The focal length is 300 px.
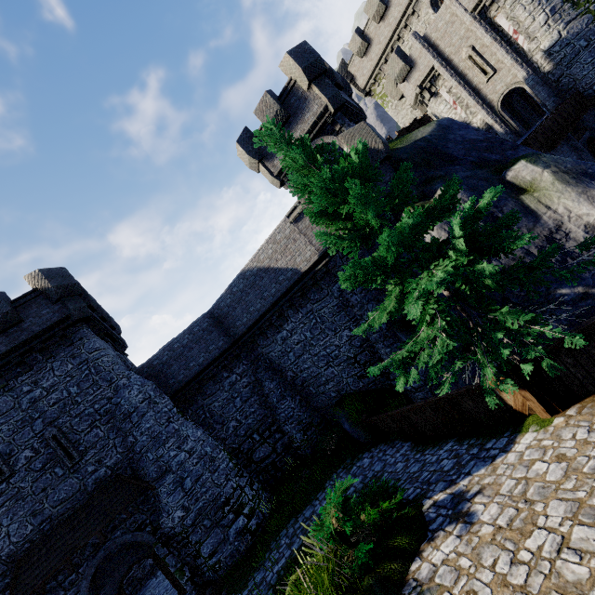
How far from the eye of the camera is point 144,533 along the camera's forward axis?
546 inches

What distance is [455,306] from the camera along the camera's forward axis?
775 centimetres

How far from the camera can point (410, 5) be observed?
24.7m

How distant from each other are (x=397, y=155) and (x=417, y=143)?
1.04 m

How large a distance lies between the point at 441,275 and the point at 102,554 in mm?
18003

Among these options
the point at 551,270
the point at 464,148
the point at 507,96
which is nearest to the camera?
the point at 551,270

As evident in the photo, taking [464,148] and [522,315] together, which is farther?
[464,148]

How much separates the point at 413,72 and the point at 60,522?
35701 millimetres

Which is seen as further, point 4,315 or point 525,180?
point 4,315

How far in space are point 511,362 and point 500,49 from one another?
78.8 ft

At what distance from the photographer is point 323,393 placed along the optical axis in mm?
17625

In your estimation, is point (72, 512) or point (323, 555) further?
point (72, 512)

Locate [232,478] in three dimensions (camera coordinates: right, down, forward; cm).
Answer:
(-330, 922, 1517)

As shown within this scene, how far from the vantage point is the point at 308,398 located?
60.0 feet

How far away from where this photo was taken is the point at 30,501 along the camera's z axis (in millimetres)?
13086

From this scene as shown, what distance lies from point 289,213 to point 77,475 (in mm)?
15745

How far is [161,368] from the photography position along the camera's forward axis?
1792 cm

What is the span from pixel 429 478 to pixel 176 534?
12932 millimetres

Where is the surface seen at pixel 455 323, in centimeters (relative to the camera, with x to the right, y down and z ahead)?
(363, 59, 684)

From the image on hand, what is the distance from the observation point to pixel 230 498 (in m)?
14.6

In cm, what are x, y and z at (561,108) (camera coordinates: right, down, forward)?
(1485, -1062, 1670)

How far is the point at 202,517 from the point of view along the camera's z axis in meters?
13.9

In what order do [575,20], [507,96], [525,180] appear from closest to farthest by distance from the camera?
[525,180], [575,20], [507,96]
